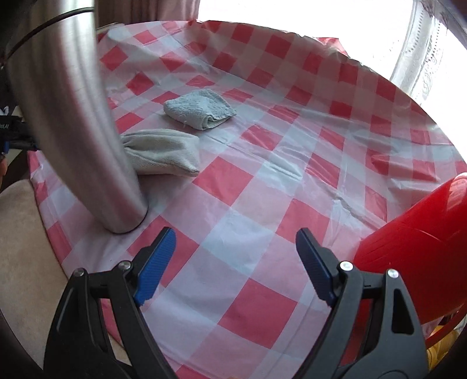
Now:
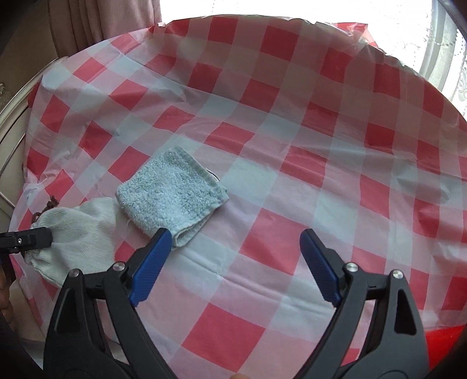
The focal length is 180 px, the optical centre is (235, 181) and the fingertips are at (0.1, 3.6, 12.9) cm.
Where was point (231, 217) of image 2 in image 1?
[236, 124]
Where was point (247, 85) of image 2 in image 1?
[252, 71]
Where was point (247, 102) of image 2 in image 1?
[251, 81]
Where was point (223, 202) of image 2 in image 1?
[233, 114]
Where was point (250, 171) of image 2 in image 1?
[249, 109]
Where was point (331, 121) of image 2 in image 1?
[306, 98]
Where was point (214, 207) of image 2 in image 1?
[228, 115]
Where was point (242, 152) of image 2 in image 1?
[245, 101]
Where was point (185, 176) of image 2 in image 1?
[212, 101]
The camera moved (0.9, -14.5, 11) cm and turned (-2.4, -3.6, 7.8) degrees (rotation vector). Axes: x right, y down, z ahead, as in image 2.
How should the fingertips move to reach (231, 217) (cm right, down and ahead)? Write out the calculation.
In image 1: (236, 124)
Lens distortion: small
With the camera's turn undone = (236, 124) rotated by (2.4, 3.6, -7.8) degrees = (239, 115)
Parallax in y = 115 − 217 = -102 px
Pixels from centre = 115 − 181 = -66 px
Depth = (focal length × move down − pixels from centre × move ahead) ÷ parallax = (180 × (-14.5) − (-66) × 11) ÷ (-102) = (-2610 − (-726)) ÷ (-102) = -1884 ÷ (-102) = 18.5 cm
Right of the camera = (x − centre x) × depth ÷ focal length = (231 − 235) × 18.5 ÷ 180 = -0.4 cm
Down from the camera = (y − centre y) × depth ÷ focal length = (217 − 181) × 18.5 ÷ 180 = 3.7 cm
From the fingertips = (right, down, depth) − fingertips = (-0.4, 3.7, 18.5) − (0.1, 3.6, 12.9) = (-0.5, 0.1, 5.6) cm
Would closing now pinch that exact spot? no
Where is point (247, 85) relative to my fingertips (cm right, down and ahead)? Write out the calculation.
In image 1: (252, 71)
Lens distortion: too large to triangulate
Depth ≈ 28.5 cm
Right of the camera ≈ 2.1 cm
Down from the camera ≈ -16.9 cm
From the fingertips = (right, down, depth) − fingertips = (2.1, -16.9, 28.5) − (0.1, 3.6, 12.9) = (2.0, -20.5, 15.6) cm
Would closing now pinch that exact spot? no
